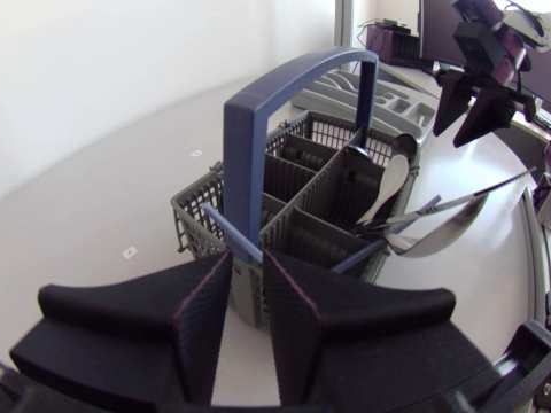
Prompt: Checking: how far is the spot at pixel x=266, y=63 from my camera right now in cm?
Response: Approximately 90.5 cm.

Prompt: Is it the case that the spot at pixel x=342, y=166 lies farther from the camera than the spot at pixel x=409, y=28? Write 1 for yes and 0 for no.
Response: 0

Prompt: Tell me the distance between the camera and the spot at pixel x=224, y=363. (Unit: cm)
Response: About 20.2 cm.

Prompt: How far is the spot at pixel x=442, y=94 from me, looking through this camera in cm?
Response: 25.1 cm or so.

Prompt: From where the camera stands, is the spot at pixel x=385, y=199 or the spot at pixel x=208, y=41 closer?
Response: The spot at pixel x=385, y=199 is nearer.

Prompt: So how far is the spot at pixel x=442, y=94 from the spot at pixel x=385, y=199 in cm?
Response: It comes to 17.0 cm.

